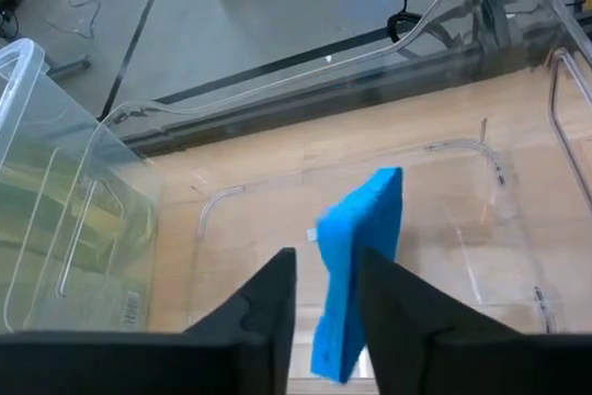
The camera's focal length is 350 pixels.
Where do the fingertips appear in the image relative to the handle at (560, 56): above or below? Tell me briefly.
In the image, the fingertips are below the handle at (560, 56).
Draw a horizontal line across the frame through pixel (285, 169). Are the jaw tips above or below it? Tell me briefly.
In the frame, the jaw tips are below pixel (285, 169).
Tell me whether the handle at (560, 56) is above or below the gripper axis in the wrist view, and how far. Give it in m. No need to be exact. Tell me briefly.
I'd say 0.06 m up.
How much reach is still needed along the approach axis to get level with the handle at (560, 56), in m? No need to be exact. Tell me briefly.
About 0.15 m, forward only.
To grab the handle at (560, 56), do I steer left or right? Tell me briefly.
Right, no doubt.
